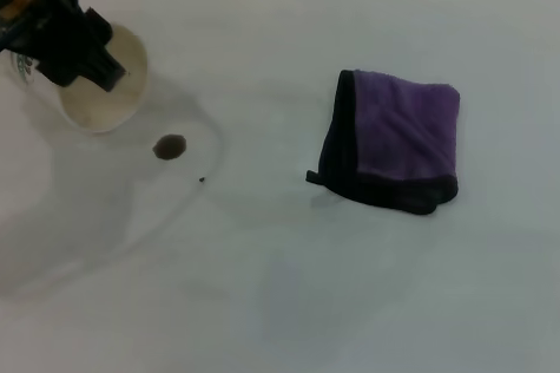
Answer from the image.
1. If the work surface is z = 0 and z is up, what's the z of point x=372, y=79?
Its height is 1.8 centimeters.
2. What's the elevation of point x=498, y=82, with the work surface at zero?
Its height is 0.0 centimeters.
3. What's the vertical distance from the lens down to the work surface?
The camera is at 46.9 centimeters.
